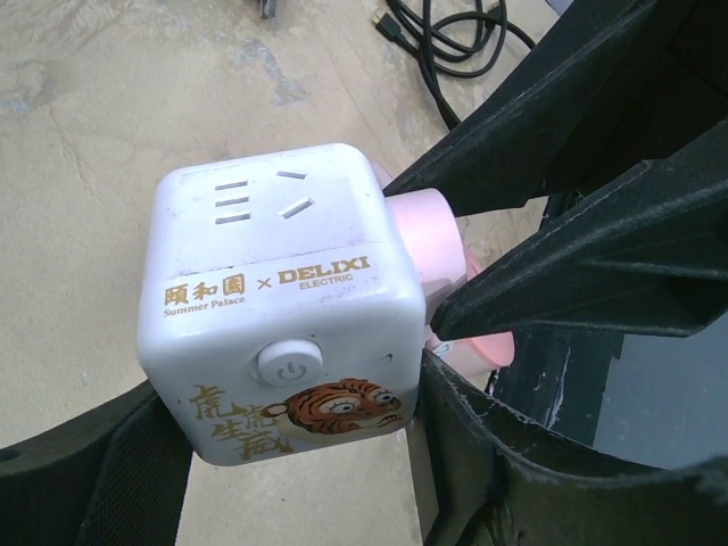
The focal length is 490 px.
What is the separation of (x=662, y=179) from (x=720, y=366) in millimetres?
553

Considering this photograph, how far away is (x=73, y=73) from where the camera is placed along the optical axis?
10.79 inches

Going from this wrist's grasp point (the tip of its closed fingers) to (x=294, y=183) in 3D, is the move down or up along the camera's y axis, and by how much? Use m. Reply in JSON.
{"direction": "up", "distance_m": 0.045}

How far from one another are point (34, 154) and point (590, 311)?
0.908ft

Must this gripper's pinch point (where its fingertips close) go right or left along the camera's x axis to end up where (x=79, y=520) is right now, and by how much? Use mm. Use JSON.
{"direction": "left", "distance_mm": 23}

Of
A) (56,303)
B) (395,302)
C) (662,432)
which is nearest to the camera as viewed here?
(395,302)

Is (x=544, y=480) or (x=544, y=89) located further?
(x=544, y=89)

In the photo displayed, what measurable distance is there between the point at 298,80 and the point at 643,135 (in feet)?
0.869

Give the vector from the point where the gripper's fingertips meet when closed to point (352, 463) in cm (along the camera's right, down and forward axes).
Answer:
(0.8, 9.3, 15.6)

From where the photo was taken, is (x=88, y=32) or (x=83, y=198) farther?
(x=88, y=32)

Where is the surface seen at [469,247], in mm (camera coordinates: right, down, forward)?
(84, -20, 398)

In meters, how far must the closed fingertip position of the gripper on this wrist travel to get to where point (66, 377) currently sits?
0.162

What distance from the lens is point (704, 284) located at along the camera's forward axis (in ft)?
0.444

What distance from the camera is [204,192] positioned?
0.105m

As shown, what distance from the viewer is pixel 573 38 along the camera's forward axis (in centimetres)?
12.9

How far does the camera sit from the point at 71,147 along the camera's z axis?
263 millimetres

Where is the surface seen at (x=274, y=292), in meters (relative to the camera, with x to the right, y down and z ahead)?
(-0.016, 0.004, 0.089)

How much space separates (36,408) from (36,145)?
140 mm

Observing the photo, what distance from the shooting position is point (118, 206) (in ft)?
0.883

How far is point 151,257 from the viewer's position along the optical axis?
0.096 metres

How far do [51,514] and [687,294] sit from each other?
15.3 cm

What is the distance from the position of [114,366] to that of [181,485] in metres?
0.154

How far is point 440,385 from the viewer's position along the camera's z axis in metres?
0.114

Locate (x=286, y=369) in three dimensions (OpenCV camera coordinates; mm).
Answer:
(-15, 18, 93)

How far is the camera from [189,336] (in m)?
0.084

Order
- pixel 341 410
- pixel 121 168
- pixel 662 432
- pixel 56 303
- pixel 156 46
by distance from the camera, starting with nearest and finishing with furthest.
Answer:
1. pixel 341 410
2. pixel 56 303
3. pixel 121 168
4. pixel 156 46
5. pixel 662 432

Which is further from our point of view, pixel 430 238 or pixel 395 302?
pixel 430 238
